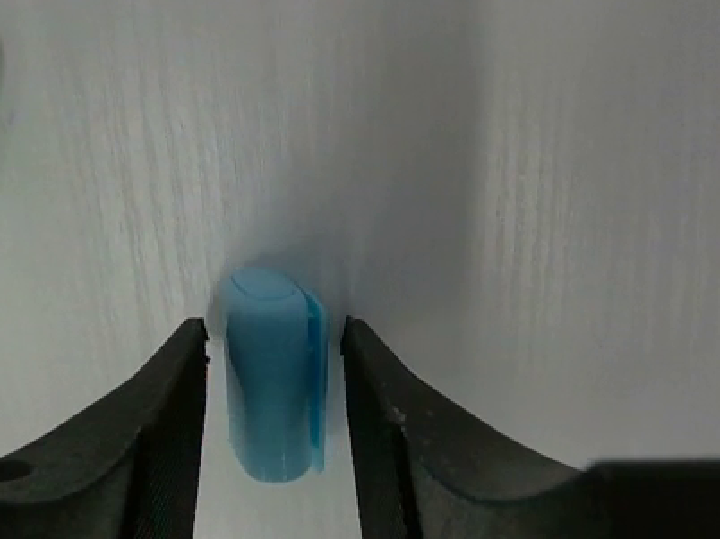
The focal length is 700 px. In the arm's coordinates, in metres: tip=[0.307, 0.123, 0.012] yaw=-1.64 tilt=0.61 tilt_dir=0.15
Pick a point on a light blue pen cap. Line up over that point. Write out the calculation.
Light blue pen cap: pixel (276, 323)
Spot straight below the gripper: (274, 337)
Error right in the image ≈ 0.003 m
Error up in the image ≈ 0.009 m
Image right, in the arm's axes = (cos(yaw), sin(yaw)) = (cos(-1.64), sin(-1.64)) = (-0.069, -0.998)
Image up, in the arm's axes = (-sin(yaw), cos(yaw)) = (0.998, -0.069)
Move = error right · image right + error up · image up = 0.003 · (-0.069, -0.998) + 0.009 · (0.998, -0.069) = (0.009, -0.004) m
Target = tip + move = (0.307, 0.123) + (0.009, -0.004) = (0.316, 0.119) m
Distance to move = √(0.009² + (-0.004)²) = 0.010 m
Lined up before the move (within 0.02 m)? 0.010 < 0.02, so yes
